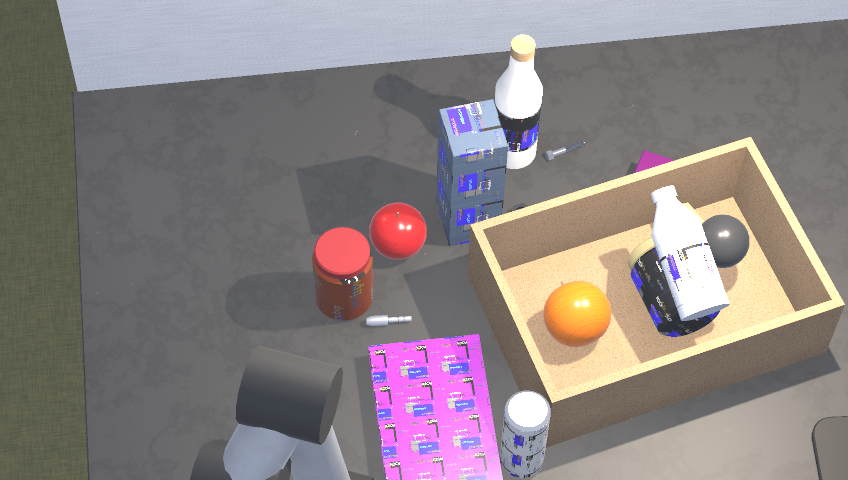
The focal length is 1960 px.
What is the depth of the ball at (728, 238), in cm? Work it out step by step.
Physical span ≈ 6.3 cm
Edges: (720, 215), (737, 263)
Span in the image = √((737 − 720)² + (263 − 215)²) = 51 px
Depth = focal length × physical span / span in the image = 1960 × 6.3 / 51 = 242.1 cm
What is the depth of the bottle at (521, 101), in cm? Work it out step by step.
Physical span ≈ 5.7 cm
Edges: (495, 99), (540, 103)
Span in the image = √((540 − 495)² + (103 − 99)²) = 45 px
Depth = focal length × physical span / span in the image = 1960 × 5.7 / 45 = 248.3 cm
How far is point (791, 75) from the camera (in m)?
2.679
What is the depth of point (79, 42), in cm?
275.2
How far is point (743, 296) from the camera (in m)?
2.491
